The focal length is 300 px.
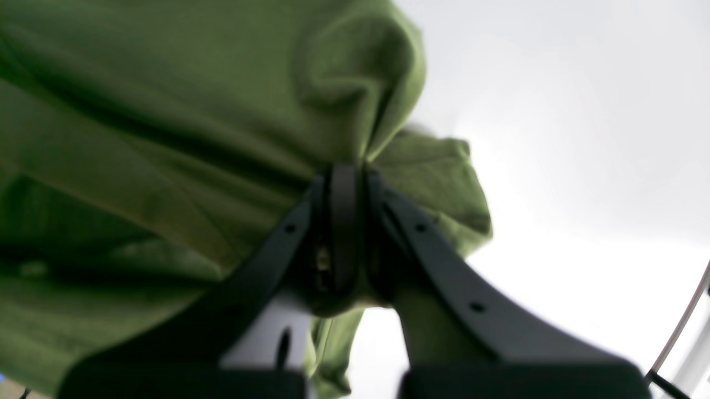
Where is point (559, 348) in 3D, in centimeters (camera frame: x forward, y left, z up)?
(4.9, -3.3, -2.4)

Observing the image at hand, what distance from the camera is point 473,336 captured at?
2.01 inches

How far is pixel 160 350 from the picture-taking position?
47mm

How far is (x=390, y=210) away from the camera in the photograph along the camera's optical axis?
0.09 metres

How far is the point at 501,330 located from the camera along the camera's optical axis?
5.2 centimetres

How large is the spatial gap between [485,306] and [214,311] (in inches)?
2.00

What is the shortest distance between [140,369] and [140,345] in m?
0.01

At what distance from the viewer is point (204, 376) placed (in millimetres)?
37

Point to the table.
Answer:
(582, 138)

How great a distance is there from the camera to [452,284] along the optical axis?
0.06 m

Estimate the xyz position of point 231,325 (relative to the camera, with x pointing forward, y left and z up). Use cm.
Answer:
(5.3, 2.2, -2.2)

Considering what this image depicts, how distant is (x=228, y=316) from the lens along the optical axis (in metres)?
0.06

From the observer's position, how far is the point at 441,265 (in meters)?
0.07
